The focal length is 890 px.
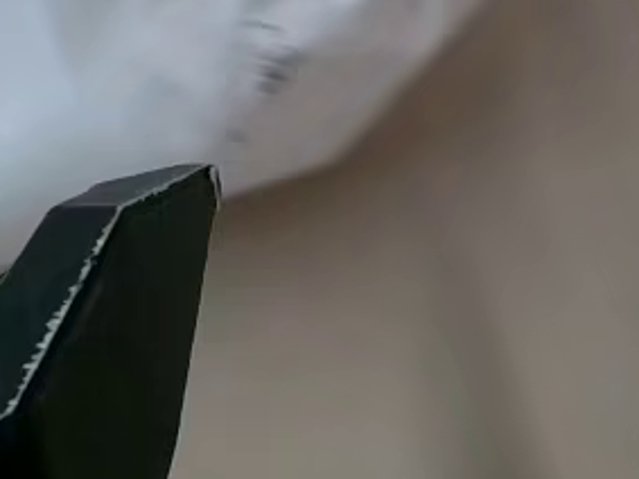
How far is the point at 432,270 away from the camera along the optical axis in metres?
0.18

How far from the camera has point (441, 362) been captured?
0.17 m

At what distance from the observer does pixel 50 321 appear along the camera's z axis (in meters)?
0.07

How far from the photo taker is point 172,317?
0.08 m

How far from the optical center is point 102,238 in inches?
2.83

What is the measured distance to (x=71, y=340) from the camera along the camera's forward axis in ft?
0.21
